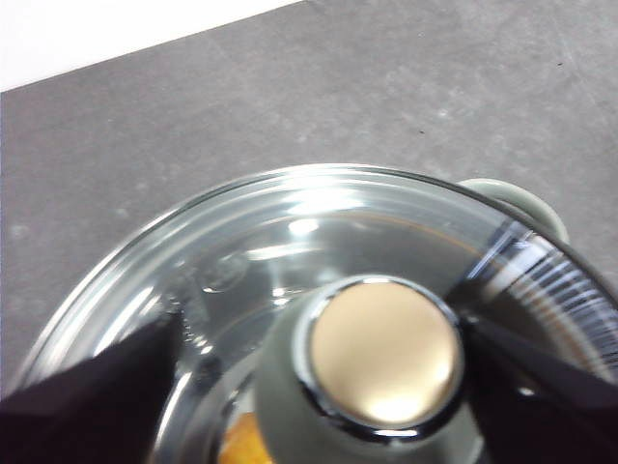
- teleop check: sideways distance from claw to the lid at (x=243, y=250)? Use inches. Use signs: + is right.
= -1.4
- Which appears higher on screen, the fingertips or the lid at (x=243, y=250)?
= The lid at (x=243, y=250)
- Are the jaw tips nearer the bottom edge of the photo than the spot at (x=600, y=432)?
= No
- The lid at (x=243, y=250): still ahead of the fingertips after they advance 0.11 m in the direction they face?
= No
